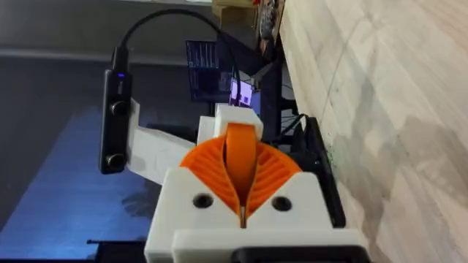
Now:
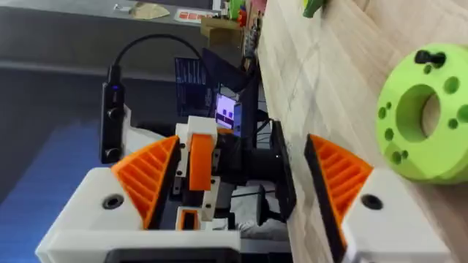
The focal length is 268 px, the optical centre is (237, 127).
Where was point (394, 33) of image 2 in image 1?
out of view
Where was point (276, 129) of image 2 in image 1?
[311, 128]
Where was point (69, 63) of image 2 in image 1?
[79, 50]
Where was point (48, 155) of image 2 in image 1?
[64, 145]
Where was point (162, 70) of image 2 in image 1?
[173, 54]
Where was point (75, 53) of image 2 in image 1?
[84, 39]
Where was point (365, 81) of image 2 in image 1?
out of view
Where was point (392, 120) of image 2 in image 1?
out of view
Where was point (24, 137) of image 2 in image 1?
[39, 127]
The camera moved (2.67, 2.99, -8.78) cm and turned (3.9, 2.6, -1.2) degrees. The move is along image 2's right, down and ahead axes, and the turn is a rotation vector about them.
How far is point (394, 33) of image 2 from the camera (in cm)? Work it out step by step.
In image 1: out of view, so can't triangulate
Depth by eye: about 22.9 cm
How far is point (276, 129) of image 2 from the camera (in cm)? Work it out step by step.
In image 1: (311, 128)
Lens distortion: small
With the camera's turn undone = (311, 128) rotated by (-3.9, -2.6, 1.2) degrees = (298, 148)
Shift in x = 298 - 276 = 22 px
Pixels from centre = 298 - 237 = 61 px
Depth = (focal length * move right - pixels from centre * move ahead) / shift = (268 * 2.67 - 61 * (-8.78)) / 22 = (715.56 - (-535.58)) / 22 = 1251.14 / 22 = 56.9 cm
